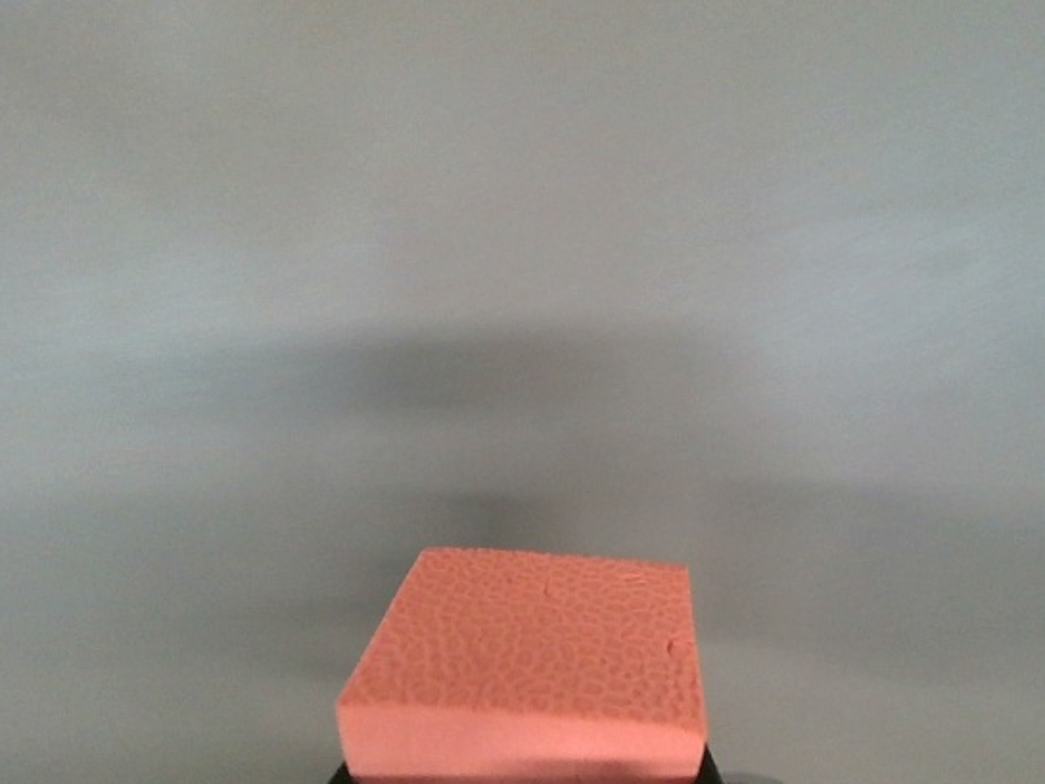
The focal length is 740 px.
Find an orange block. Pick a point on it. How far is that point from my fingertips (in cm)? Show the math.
Where the fingertips would meet: at (536, 733), depth ≈ 16.4 cm
Orange block: at (524, 704), depth ≈ 12.5 cm
Ahead = object depth - fingertip depth = 12.5 - 16.4 = -3.9 cm
Right of the fingertips ≈ 0.0 cm
Down from the fingertips ≈ -1.9 cm
Distance = √(ahead² + right² + down²) = √((-3.9)² + 0.0² + (-1.9)²) = 4.3 cm
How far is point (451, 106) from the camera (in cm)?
26.5
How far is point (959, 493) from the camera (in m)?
0.27
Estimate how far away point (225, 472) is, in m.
0.30
